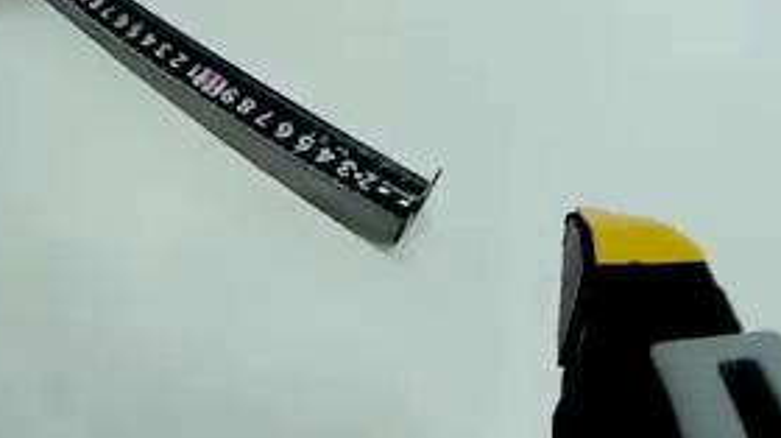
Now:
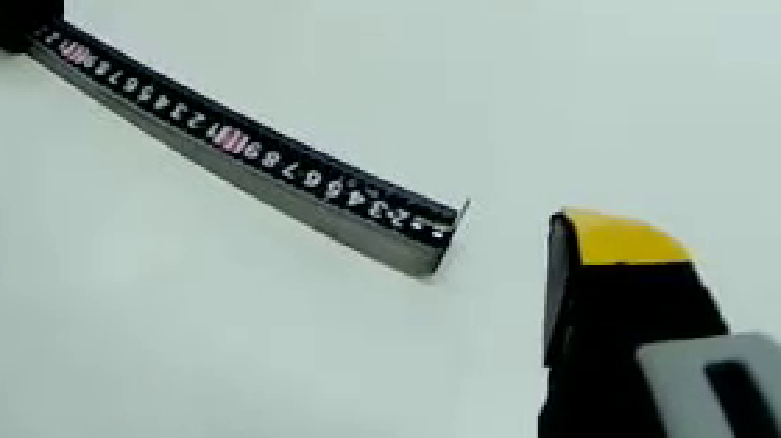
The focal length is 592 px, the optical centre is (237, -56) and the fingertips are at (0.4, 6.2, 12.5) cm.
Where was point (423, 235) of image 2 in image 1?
[388, 202]
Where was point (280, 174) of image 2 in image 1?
[253, 122]
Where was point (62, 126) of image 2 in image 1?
[54, 61]
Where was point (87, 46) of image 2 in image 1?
out of view
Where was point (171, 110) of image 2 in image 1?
[156, 48]
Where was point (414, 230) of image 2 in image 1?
[380, 195]
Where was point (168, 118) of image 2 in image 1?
[153, 56]
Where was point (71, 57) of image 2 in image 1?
out of view
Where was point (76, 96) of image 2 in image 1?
[70, 30]
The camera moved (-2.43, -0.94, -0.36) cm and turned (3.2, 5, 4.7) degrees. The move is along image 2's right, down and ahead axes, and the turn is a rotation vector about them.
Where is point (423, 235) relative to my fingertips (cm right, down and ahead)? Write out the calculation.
Match in image 1: (388, 202)
Lens distortion: too large to triangulate
Estimated depth ≈ 19.4 cm
Right of the camera ≈ 6.9 cm
Down from the camera ≈ 10.9 cm
Offset = (right, down, depth) - fingertips = (6.9, 10.9, 19.4) - (0.4, 6.2, 12.5) = (6.5, 4.7, 6.9) cm
If I closed now, would that point be between the fingertips? no
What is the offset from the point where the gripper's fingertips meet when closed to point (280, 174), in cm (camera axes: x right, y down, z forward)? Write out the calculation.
Match in image 1: (253, 122)
Lens distortion: small
Without the rotation = (253, 122) rotated by (-3.2, -5, -4.7) degrees = (217, 159)
Parallax in x = 217 - 280 = -63 px
Pixels from centre = 217 - 237 = -20 px
Depth = (focal length · move right - pixels from centre · move ahead) / parallax = (592 · (-2.43) - (-20) · (-0.36)) / (-63) = (-1438.56 - 7.2) / (-63) = -1445.76 / (-63) = 22.9 cm
Right of the camera ≈ 1.8 cm
Down from the camera ≈ 9.5 cm
Offset = (right, down, depth) - fingertips = (1.8, 9.5, 22.9) - (0.4, 6.2, 12.5) = (1.4, 3.3, 10.4) cm
If I closed now, would that point be between the fingertips? no
